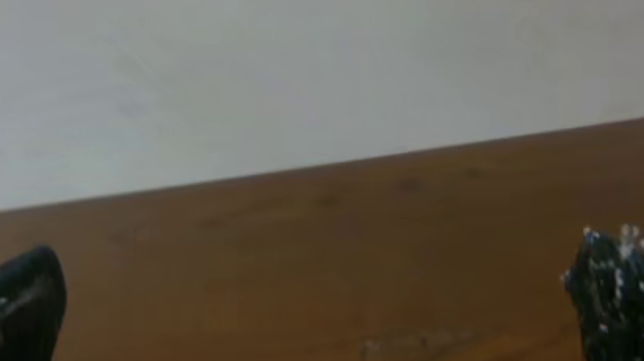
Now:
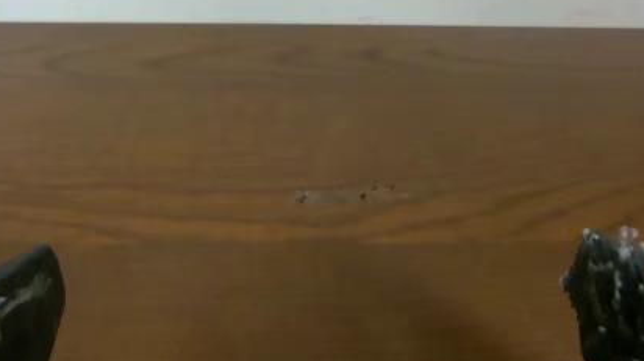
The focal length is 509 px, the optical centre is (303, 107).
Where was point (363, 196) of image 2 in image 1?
[423, 341]
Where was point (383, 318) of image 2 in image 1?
out of view
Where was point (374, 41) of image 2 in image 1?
[412, 168]
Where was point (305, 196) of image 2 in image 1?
[367, 346]
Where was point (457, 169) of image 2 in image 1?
[513, 297]
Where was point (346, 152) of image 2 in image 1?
[400, 293]
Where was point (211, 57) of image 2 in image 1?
[261, 208]
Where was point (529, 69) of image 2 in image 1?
[569, 175]
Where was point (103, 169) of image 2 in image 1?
[173, 341]
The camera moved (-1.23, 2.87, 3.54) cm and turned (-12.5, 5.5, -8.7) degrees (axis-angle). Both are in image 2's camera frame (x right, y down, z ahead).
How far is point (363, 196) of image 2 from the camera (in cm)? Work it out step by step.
Match in image 1: (423, 341)
Lens distortion: small
Corrected for the turn = (423, 341) rotated by (12.5, -5.5, 8.7) degrees = (340, 225)
Disparity in y = 225 - 196 = 29 px
Pixels from centre = 225 - 107 = 118 px
Depth = (focal length × move down - pixels from centre × move ahead) / disparity = (509 × 2.87 - 118 × 3.54) / 29 = (1460.83 - 417.72) / 29 = 1043.11 / 29 = 36.0 cm
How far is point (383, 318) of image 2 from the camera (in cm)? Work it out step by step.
Match in image 1: out of view, so can't triangulate
Depth by eye ≈ 27.3 cm
